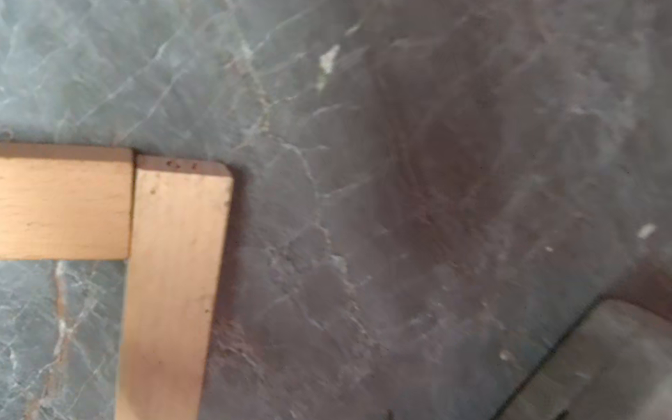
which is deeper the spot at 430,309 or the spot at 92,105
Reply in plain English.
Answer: The spot at 430,309 lies farther out.
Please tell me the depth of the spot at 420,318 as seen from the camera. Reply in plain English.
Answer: The camera is 7.1 in from the spot at 420,318.
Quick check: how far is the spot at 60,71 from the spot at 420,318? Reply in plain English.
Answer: 5.5 in
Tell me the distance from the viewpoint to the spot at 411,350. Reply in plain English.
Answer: That's 7.2 in.
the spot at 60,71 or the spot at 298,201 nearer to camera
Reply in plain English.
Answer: Closer: the spot at 60,71
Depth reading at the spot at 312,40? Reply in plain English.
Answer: I'd estimate 5.1 in.
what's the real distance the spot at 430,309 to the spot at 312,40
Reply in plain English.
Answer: Approximately 3.8 in.
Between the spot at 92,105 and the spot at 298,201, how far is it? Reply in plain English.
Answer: About 2.6 in apart.
